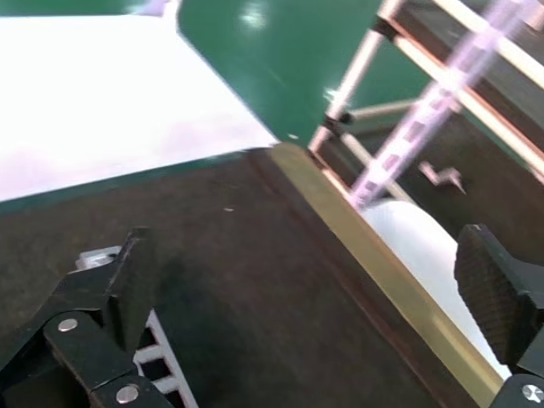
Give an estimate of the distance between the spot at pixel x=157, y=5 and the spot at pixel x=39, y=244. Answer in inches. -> About 22.0 in apart.
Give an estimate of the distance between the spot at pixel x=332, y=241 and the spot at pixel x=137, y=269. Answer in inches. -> About 11.6 in apart.
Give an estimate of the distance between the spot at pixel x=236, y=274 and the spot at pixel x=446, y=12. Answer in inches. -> About 36.0 in apart.
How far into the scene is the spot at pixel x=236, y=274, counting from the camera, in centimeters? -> It's 37.3 cm away.
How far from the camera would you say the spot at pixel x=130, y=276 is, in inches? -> Estimated at 5.3 in.
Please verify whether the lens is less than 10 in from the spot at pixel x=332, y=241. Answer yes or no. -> No
